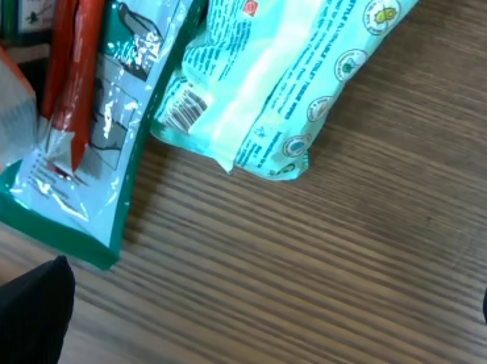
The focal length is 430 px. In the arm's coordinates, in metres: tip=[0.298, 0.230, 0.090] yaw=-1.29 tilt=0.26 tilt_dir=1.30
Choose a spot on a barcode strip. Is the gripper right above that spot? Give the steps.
Barcode strip: at (187, 108)
Where the gripper would land: (330, 140)
Gap right in the image ≈ -0.056 m
Gap up in the image ≈ 0.017 m
Image right, in the arm's axes = (cos(yaw), sin(yaw)) = (cos(-1.29), sin(-1.29)) = (0.277, -0.961)
Image up, in the arm's axes = (-sin(yaw), cos(yaw)) = (0.961, 0.277)
Move = gap right × image right + gap up × image up = -0.056 × (0.277, -0.961) + 0.017 × (0.961, 0.277) = (0.001, 0.059) m
New position = tip + move = (0.298, 0.230) + (0.001, 0.059) = (0.299, 0.289) m
Length of the move = √(0.001² + 0.059²) = 0.059 m
Lined up (within 0.02 m)? 0.059 ≥ 0.02, so no
